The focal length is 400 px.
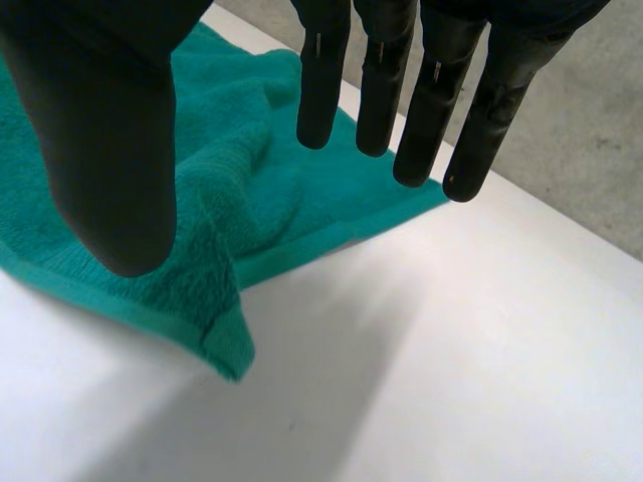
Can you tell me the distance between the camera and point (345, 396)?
7.45 inches

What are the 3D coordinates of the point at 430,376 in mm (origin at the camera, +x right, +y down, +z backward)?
(63, 77, -220)

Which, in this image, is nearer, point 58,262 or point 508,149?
point 58,262

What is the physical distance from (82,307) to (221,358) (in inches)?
2.52

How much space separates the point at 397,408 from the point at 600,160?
524 millimetres

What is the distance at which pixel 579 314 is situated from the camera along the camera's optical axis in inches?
13.46

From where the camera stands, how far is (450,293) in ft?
0.93

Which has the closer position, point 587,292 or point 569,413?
point 569,413

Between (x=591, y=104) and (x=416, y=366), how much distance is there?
49.6 cm

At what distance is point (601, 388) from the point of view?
274 millimetres

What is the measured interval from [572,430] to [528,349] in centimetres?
5.4

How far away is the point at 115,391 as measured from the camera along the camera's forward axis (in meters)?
0.15

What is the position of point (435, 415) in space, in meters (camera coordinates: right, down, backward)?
(0.060, 0.091, -0.202)

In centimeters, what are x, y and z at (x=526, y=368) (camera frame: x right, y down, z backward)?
(13.6, 8.5, -25.7)

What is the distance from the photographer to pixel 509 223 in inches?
17.58

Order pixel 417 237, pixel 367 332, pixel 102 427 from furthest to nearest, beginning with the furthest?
pixel 417 237
pixel 367 332
pixel 102 427

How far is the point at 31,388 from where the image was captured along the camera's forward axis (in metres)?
0.14

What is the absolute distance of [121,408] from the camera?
147 millimetres

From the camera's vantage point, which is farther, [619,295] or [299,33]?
[299,33]

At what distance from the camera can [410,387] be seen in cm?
20.8

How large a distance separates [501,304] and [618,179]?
38.2 cm

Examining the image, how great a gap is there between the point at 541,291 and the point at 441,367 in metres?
0.17

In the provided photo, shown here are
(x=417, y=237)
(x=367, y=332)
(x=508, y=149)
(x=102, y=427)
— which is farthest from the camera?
(x=508, y=149)
